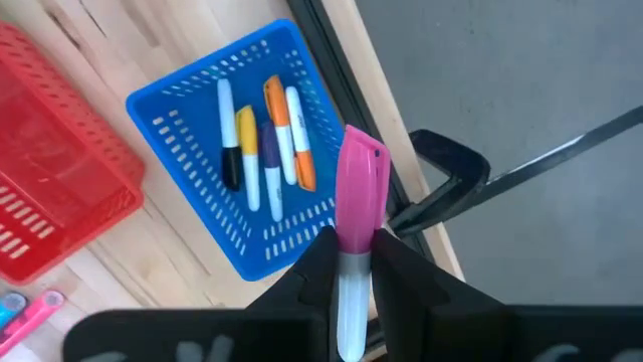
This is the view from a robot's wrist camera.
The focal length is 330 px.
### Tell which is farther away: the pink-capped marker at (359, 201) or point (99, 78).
point (99, 78)

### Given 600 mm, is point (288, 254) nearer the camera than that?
yes

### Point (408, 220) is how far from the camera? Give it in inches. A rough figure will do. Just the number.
11

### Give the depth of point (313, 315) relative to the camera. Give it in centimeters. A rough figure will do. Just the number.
4

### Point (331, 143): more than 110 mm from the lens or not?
yes

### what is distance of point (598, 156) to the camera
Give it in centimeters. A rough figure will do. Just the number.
134

